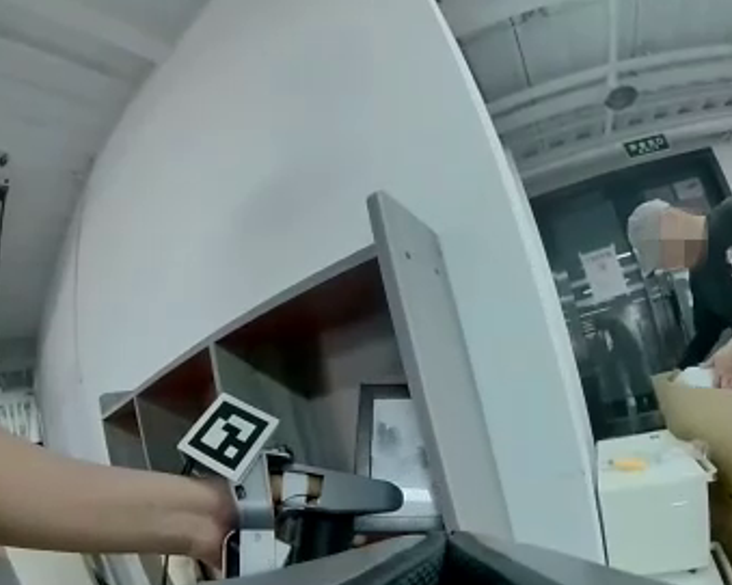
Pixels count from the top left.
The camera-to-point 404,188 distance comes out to 0.430 metres.
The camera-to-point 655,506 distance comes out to 0.424 metres.
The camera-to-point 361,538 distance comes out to 0.253 metres.
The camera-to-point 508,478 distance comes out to 0.290 metres.
